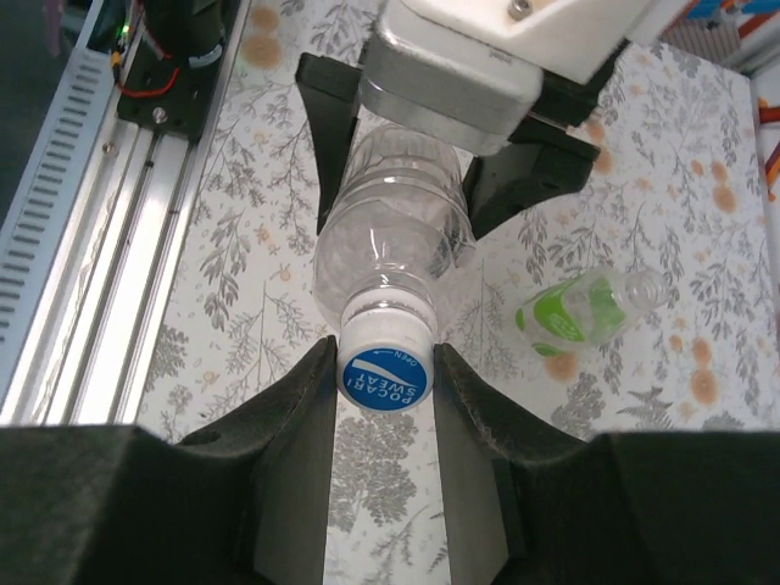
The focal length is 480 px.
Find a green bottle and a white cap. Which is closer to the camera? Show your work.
Green bottle: pixel (575, 316), depth ≈ 39.2 cm
White cap: pixel (385, 344), depth ≈ 13.4 cm
Depths: 13.4 < 39.2
Closer: white cap
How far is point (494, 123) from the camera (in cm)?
12.1
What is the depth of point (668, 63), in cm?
67.3
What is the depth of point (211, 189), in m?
0.428
